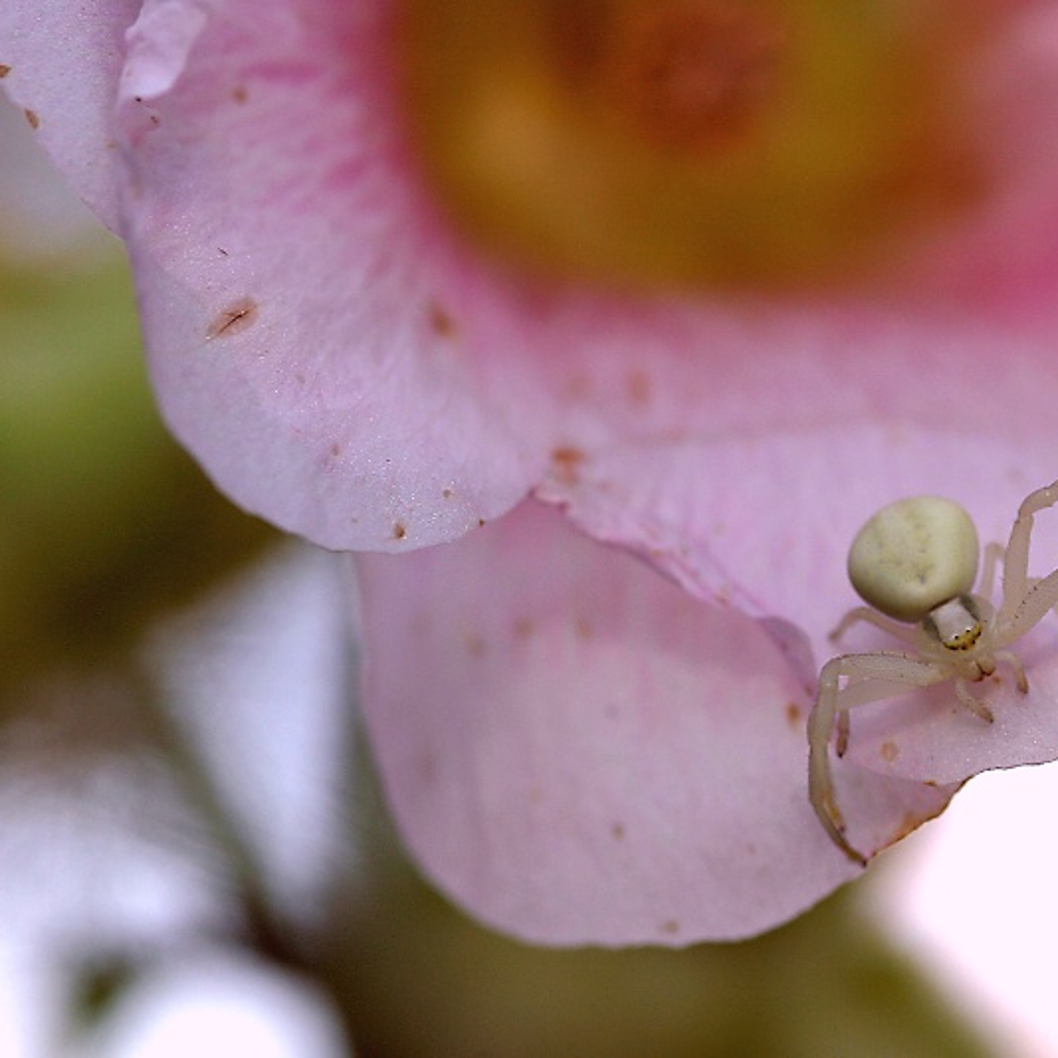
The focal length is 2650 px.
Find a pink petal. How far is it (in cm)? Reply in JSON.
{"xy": [597, 745], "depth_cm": 10.4}
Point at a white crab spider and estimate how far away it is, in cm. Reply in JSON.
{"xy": [959, 619], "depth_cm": 10.0}
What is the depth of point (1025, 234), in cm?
11.4
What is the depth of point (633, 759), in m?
0.104
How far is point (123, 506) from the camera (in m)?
0.123
